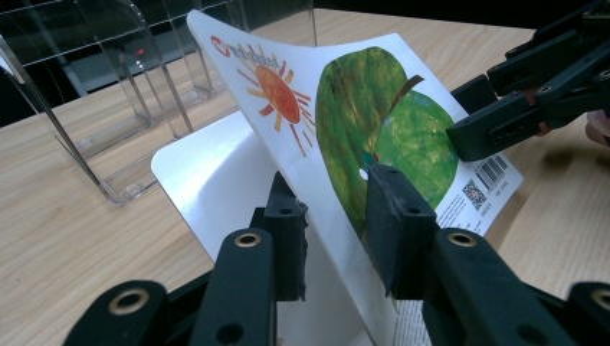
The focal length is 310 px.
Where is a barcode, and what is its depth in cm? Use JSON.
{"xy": [489, 172], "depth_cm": 19.2}
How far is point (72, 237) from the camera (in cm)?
22.7
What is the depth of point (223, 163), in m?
0.166
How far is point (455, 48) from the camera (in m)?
0.405
